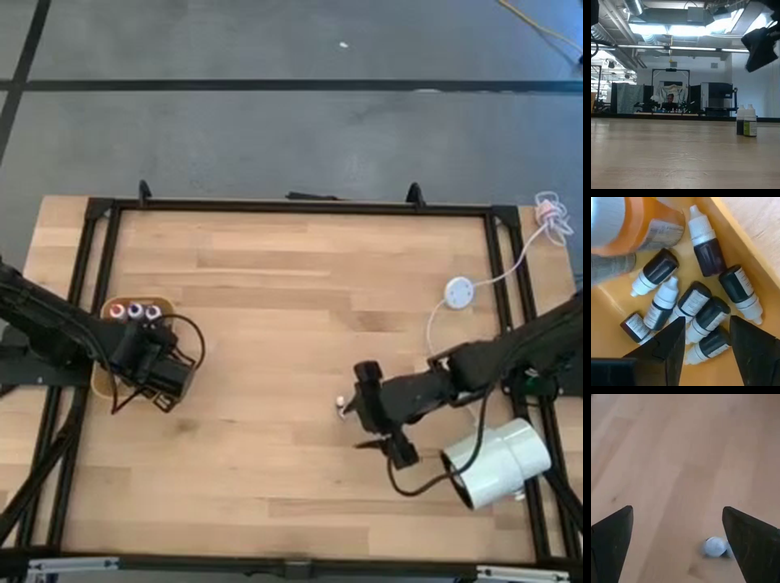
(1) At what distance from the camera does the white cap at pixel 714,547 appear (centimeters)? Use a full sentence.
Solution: The distance from the camera to the white cap at pixel 714,547 comes out to 15.3 cm.
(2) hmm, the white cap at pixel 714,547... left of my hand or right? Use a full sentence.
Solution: With the gripper as reference, the white cap at pixel 714,547 sits to the right.
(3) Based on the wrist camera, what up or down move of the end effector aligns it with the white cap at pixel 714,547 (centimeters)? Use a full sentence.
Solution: Seen from the wrist camera, the white cap at pixel 714,547 sits off the gripper axis vertically, at 4.8 cm down.
